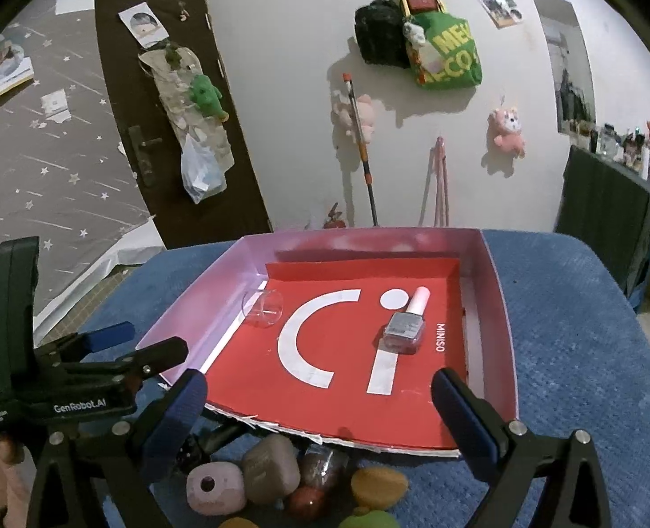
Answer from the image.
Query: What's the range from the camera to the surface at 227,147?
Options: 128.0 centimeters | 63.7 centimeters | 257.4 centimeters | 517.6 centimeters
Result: 128.0 centimeters
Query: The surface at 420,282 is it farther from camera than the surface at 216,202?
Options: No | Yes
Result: No
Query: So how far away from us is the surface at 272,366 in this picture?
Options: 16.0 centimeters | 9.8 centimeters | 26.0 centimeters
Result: 26.0 centimeters
